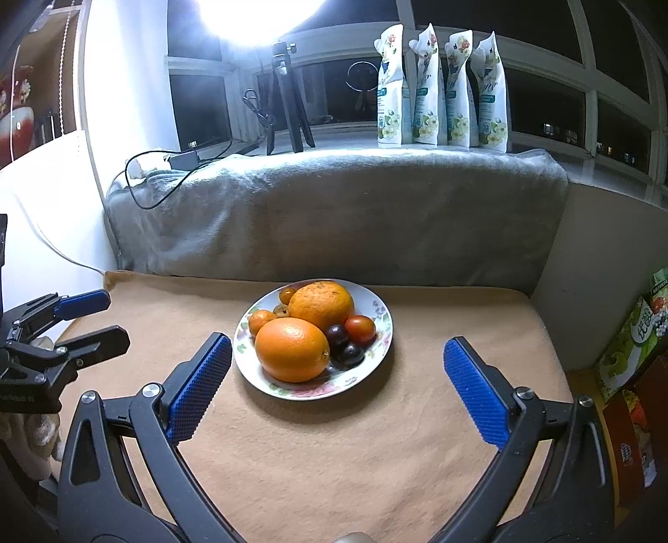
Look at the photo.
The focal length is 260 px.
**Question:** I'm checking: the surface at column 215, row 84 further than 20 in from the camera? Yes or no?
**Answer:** Yes

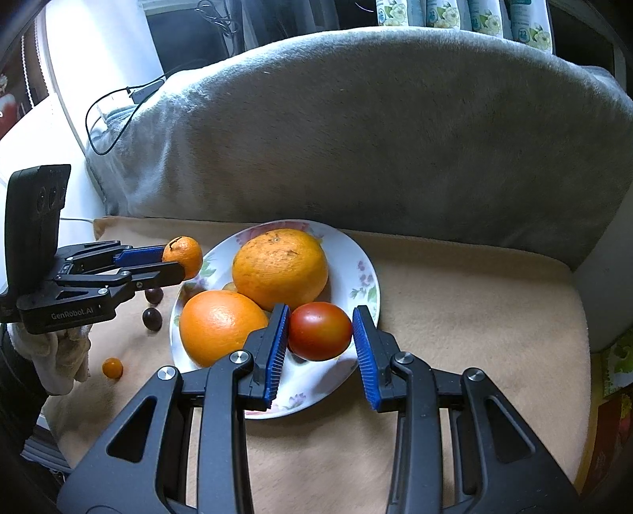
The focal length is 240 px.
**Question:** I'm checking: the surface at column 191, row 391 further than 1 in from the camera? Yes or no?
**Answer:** Yes

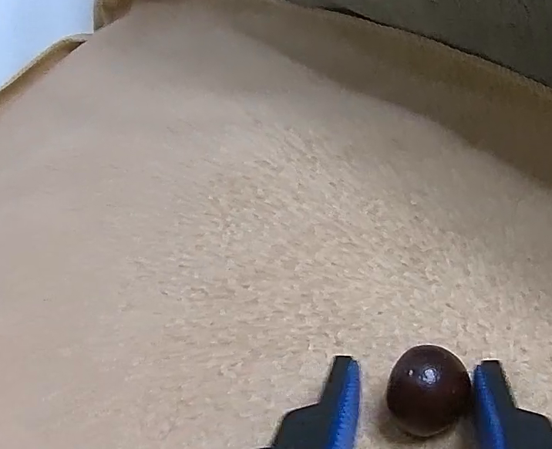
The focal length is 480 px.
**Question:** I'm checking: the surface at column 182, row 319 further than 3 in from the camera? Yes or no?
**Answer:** Yes

